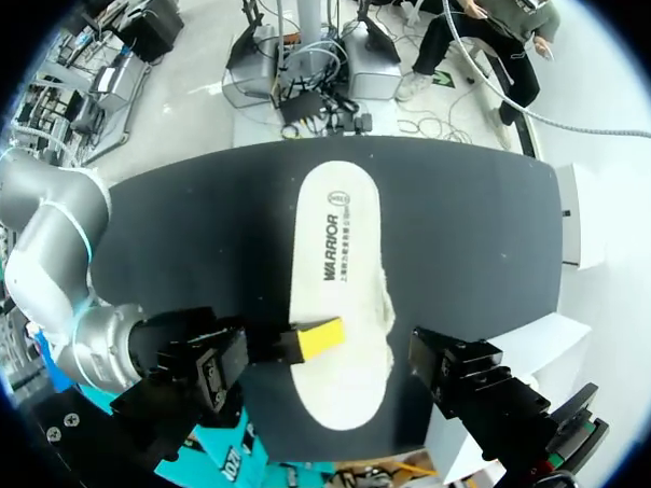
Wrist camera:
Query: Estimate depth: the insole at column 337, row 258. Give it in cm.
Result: ~17.6 centimetres
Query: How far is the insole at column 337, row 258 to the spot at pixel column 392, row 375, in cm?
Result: ~30.0 centimetres
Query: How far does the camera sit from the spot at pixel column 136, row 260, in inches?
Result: ~13.1 inches
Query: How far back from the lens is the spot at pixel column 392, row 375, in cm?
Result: ~34.5 centimetres
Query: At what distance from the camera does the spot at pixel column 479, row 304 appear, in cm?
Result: ~33.8 centimetres
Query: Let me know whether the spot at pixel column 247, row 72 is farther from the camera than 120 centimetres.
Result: no
